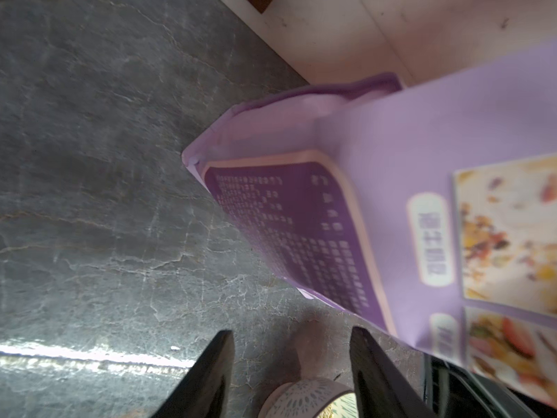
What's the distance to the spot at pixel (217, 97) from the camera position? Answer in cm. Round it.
16cm.

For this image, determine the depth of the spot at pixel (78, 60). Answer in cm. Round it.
12cm.

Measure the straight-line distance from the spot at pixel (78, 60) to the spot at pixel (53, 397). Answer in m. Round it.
0.16m.

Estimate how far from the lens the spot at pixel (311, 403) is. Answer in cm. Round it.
17cm.

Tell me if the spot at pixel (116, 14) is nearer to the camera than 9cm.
Nope.

